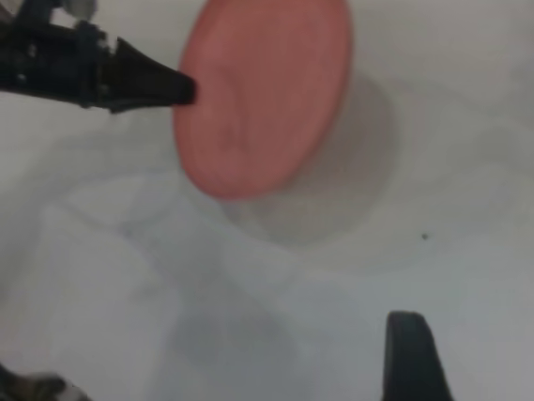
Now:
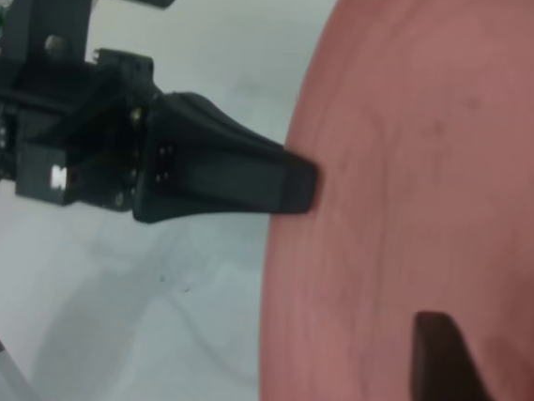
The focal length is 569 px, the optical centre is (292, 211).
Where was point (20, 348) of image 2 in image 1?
out of view
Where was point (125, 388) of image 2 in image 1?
[82, 326]
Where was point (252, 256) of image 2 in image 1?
[216, 219]
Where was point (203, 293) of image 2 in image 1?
[167, 247]
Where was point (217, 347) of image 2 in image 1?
[182, 288]
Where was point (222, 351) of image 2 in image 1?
[188, 291]
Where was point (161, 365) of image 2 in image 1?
[124, 305]
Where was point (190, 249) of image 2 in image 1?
[153, 213]
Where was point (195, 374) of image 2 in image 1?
[160, 310]
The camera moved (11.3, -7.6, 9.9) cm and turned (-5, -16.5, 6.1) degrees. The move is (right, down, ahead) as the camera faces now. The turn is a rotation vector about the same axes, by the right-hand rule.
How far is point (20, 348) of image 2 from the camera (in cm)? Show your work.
Same point in image 1: out of view, so can't triangulate
Estimated depth ≈ 59.5 cm
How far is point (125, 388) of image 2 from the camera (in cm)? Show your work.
Same point in image 1: (82, 326)
Lens distortion: small
Corrected for the turn = (82, 326) rotated by (5, 16.5, -6.1) degrees = (266, 281)
Disparity in x = 266 − 125 = 141 px
Pixels from centre = 266 − 292 = -26 px
Depth = (focal length × move right − pixels from centre × move ahead) ÷ disparity = (569 × 11.3 − (-26) × 9.9) ÷ 141 = (6429.7 − (-257.4)) ÷ 141 = 6687.1 ÷ 141 = 47.4 cm
